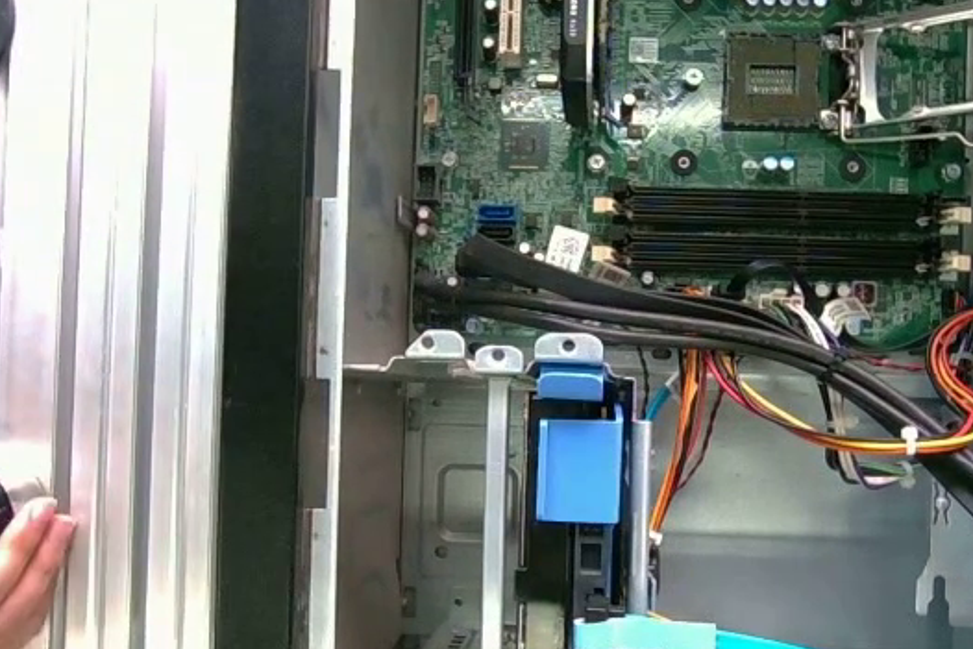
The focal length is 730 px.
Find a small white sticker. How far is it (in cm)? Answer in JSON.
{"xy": [568, 244], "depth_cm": 26.1}
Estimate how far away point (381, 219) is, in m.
0.293
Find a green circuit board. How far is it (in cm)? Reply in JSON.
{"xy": [676, 17], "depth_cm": 33.1}
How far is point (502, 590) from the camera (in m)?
0.194
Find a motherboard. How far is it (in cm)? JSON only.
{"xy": [631, 100], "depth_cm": 32.0}
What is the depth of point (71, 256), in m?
0.357
